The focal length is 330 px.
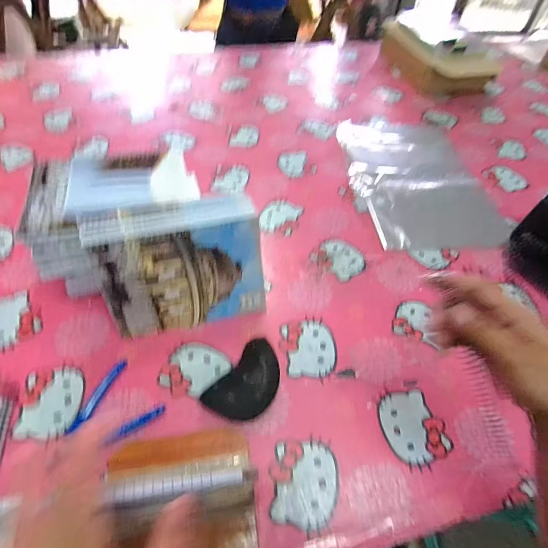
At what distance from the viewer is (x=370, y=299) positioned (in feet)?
1.630

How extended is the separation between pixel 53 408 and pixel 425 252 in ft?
1.873

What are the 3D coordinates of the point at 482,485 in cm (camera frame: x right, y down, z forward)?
(22.8, 23.2, 36.4)

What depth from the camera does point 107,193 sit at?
1.474ft

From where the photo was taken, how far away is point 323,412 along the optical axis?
40.1cm

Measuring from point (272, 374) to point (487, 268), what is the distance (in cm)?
39.2

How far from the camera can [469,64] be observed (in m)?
0.892

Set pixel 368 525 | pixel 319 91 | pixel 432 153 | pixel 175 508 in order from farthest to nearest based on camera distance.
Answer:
pixel 319 91, pixel 432 153, pixel 368 525, pixel 175 508

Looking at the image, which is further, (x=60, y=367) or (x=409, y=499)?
(x=60, y=367)

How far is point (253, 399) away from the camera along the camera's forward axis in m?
0.388

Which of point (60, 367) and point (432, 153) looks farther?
point (432, 153)

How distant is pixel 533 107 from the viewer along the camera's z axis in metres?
0.862

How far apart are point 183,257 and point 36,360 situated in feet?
0.762

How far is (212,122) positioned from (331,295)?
0.521 meters

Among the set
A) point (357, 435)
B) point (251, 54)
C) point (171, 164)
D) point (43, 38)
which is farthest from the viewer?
point (43, 38)

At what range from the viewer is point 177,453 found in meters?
0.363

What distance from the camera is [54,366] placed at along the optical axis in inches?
16.47

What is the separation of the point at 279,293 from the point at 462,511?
0.327 meters

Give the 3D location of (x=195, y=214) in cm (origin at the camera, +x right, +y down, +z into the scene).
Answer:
(-9.4, -7.1, 39.5)

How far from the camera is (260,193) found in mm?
627

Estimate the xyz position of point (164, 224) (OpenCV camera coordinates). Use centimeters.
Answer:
(-12.6, -5.8, 38.5)

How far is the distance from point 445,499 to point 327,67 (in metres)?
1.052
